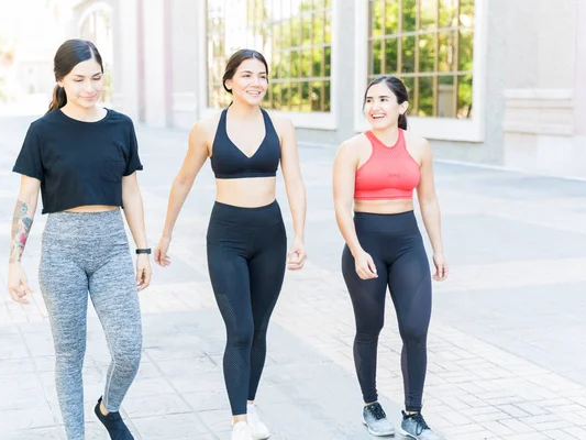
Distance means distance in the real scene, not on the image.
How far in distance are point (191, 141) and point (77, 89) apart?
2.42ft

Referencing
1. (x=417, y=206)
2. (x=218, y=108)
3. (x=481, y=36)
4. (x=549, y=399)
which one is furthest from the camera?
(x=218, y=108)

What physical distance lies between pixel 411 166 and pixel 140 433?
181 cm

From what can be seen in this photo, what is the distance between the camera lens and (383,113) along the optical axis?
14.8 ft

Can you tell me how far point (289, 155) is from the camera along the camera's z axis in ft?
14.9

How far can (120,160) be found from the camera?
4069mm

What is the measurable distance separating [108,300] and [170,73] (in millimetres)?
43293

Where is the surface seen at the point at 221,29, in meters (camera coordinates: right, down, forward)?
(-2.99, -7.97, 41.60)

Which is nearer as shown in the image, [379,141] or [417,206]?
[379,141]

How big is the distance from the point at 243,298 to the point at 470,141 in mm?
18929

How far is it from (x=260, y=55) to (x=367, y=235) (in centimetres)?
95

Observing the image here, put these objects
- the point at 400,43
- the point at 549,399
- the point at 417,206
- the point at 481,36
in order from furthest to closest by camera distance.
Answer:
the point at 400,43 → the point at 481,36 → the point at 417,206 → the point at 549,399

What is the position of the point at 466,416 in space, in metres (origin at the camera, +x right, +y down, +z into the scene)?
(0.88, 1.00, 5.06)

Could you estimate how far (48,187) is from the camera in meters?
4.01

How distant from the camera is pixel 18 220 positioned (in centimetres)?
410

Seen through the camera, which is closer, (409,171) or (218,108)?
(409,171)

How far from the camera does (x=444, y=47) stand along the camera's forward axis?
23996 mm

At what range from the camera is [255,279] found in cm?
448

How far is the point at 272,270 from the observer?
447cm

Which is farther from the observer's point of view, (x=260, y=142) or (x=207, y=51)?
(x=207, y=51)

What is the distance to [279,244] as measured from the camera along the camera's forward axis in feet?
14.7

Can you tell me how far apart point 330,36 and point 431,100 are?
21.6ft

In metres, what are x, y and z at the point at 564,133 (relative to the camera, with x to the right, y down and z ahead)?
(5.29, -1.68, 19.43)
